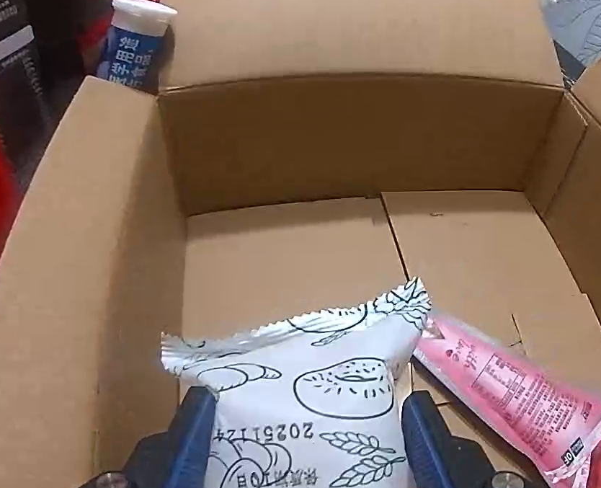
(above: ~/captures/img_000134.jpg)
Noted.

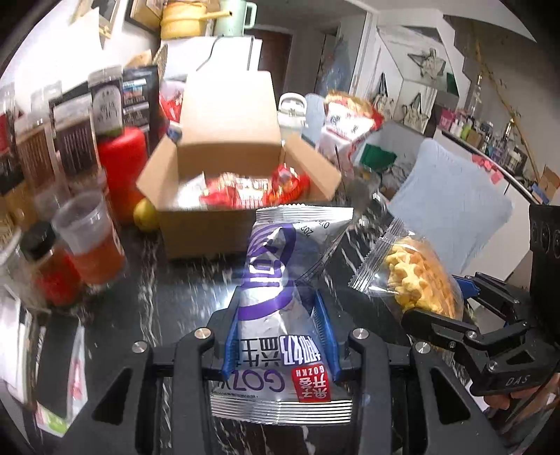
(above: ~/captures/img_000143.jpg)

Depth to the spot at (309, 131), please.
89.6 centimeters

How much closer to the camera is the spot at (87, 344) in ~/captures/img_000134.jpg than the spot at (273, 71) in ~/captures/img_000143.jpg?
283.5 centimeters

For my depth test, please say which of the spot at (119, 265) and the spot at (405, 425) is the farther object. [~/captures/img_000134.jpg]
The spot at (119, 265)

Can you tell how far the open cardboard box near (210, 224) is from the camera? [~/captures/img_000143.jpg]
25.9 centimeters

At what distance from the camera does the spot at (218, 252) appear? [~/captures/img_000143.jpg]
30.0 centimeters

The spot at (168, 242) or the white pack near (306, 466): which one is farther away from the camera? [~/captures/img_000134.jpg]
The spot at (168, 242)

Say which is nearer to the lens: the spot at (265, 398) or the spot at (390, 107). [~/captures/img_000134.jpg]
The spot at (265, 398)

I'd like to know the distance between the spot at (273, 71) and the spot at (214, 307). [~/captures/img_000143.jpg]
401.4 centimeters

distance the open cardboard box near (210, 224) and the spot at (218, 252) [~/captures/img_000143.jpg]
5.5 centimeters

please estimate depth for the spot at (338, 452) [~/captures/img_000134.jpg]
9.5 centimeters

